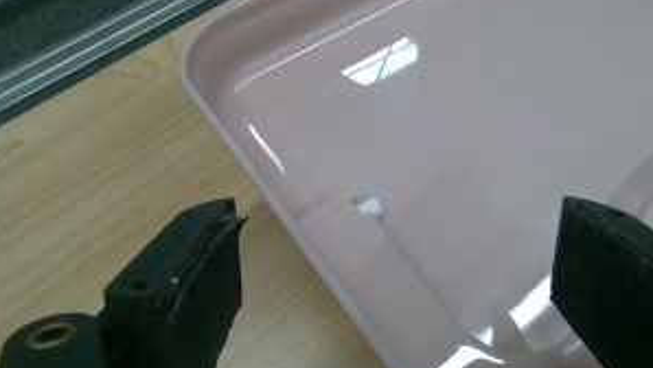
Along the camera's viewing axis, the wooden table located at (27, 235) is 23.6 cm out.
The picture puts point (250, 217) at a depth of 23.6 cm.
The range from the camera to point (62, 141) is 26.0 cm.
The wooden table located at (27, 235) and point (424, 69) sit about 20.4 cm from each other.
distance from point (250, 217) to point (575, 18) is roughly 16.3 cm
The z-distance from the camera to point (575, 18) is 17.2 cm.
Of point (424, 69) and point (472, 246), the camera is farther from point (424, 69).
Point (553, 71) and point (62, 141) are 24.0 cm apart.
